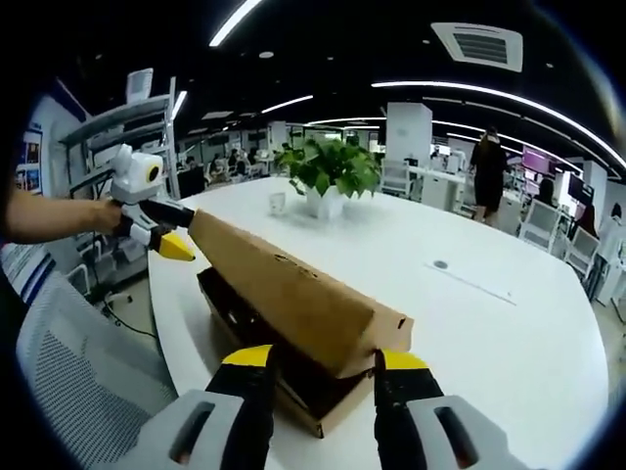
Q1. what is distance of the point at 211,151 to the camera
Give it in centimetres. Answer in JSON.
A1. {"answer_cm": 528.8}

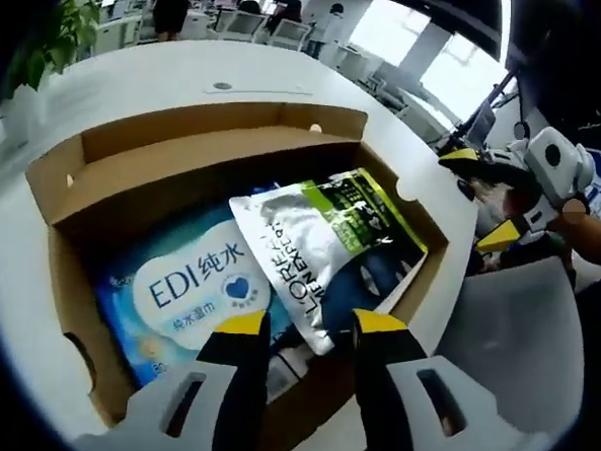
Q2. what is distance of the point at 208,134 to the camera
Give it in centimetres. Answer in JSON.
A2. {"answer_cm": 23.9}

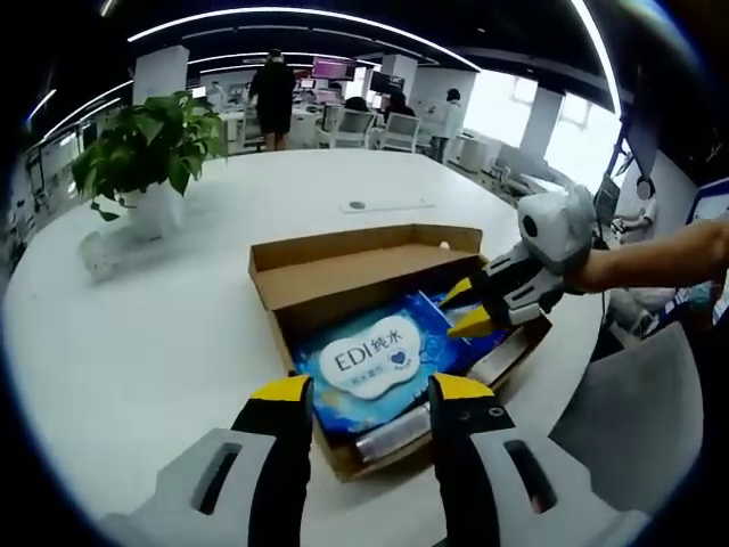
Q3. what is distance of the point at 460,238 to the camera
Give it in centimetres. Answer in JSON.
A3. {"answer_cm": 36.6}

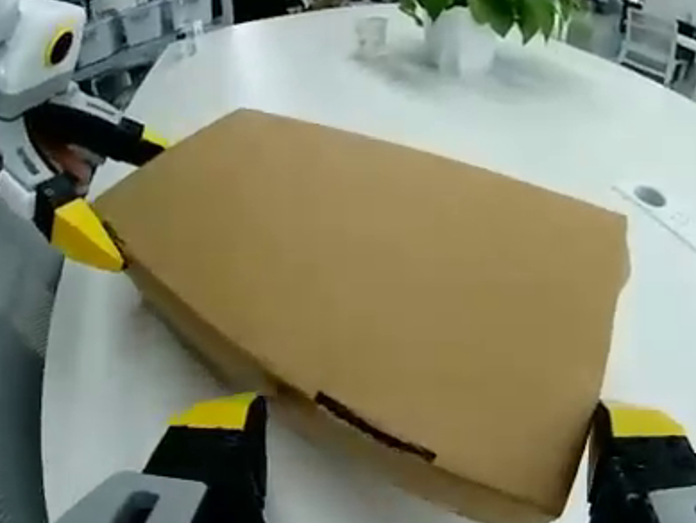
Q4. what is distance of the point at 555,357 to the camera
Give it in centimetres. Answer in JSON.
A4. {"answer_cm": 10.3}

